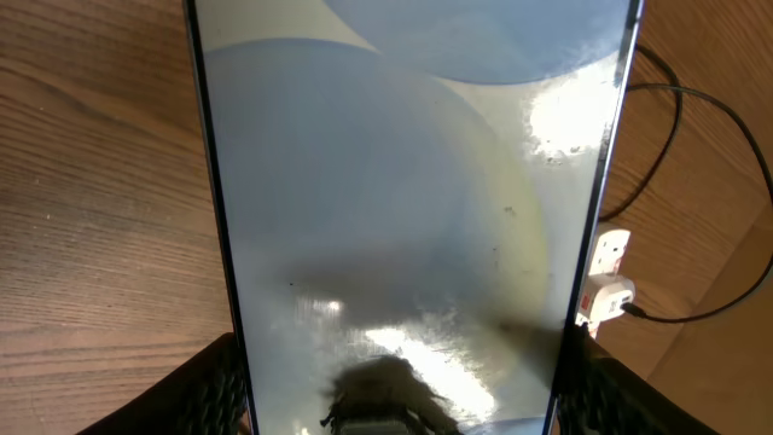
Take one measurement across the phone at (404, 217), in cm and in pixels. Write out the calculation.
True size ≈ 7.3 cm
Edges: (218, 217), (594, 217)
Apparent size = 594 - 218 = 376 px
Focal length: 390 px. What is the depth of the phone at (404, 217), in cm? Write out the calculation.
Distance from the camera = focal length · true size / apparent size = 390 · 7.3 / 376 = 7.6 cm
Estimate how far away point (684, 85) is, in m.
0.447
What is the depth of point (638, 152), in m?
0.460
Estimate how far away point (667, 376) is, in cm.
72.0
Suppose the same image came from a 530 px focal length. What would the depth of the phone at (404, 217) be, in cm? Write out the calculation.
Distance from the camera = focal length · true size / apparent size = 530 · 7.3 / 376 = 10.3 cm
